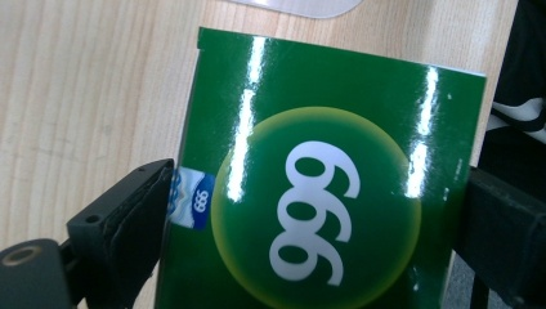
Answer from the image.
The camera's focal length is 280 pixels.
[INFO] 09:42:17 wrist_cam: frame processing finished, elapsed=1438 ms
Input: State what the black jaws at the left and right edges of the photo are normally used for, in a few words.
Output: Gripping objects
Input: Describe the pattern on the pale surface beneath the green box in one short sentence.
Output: It has a light wood grain with fine streaks.
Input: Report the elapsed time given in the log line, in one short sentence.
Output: The elapsed time was 1438 ms.
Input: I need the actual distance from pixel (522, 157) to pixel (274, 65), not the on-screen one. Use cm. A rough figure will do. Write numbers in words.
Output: thirty-three centimetres
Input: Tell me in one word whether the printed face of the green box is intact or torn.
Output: Intact
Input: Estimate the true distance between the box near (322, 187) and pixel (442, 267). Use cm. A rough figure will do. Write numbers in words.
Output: four centimetres
